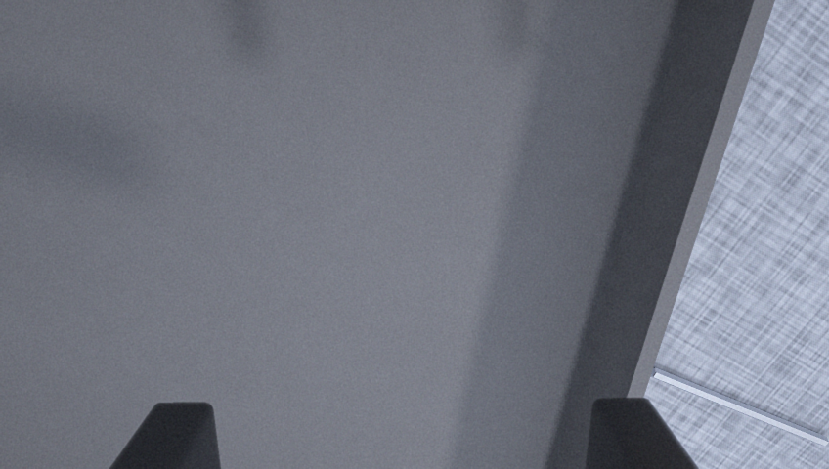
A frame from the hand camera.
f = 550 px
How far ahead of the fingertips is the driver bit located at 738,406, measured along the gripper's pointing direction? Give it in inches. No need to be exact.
4 in
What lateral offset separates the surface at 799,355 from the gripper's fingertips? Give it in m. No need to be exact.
0.16 m right
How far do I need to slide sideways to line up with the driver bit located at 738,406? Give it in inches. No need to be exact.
5 in right
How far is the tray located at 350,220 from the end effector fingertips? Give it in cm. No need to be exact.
10 cm
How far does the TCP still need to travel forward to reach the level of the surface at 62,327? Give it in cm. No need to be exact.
10 cm
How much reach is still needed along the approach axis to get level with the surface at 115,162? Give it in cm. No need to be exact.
10 cm
